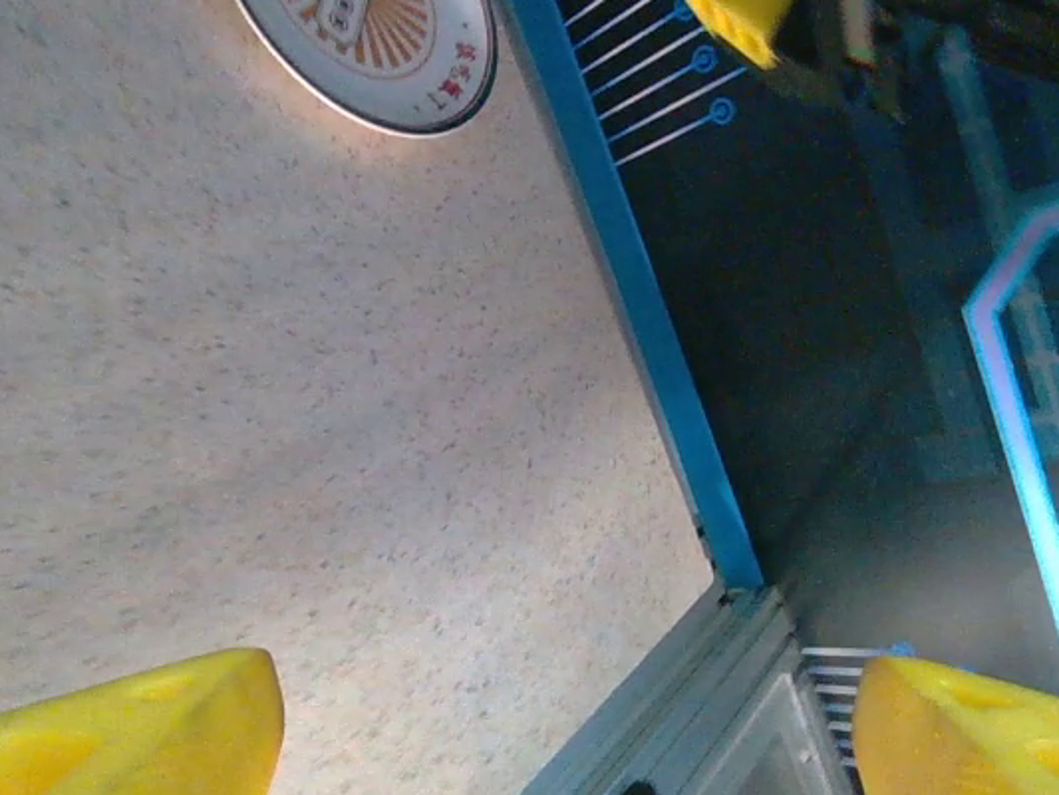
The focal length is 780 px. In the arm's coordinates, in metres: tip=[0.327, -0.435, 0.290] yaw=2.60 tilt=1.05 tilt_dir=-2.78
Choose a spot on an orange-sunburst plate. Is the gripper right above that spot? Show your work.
Orange-sunburst plate: at (360, 16)
Going straight down, the gripper lands at: (16, 648)
Gap right in the picture ~ 0.103 m
Gap up in the picture ~ 0.336 m
Picture right, in the arm's axes = (cos(yaw), sin(yaw)) = (cos(2.60), sin(2.60)) = (-0.857, 0.516)
Picture up, in the arm's axes = (-sin(yaw), cos(yaw)) = (-0.516, -0.857)
Move = gap right * picture right + gap up * picture up = 0.103 * (-0.857, 0.516) + 0.336 * (-0.516, -0.857) = (-0.262, -0.235) m
Goal = tip + move = (0.327, -0.435) + (-0.262, -0.235) = (0.065, -0.670) m
Distance to move = sqrt((-0.262)**2 + (-0.235)**2) = 0.352 m
Lined up (within 0.02 m)? 0.352 >= 0.02, so no
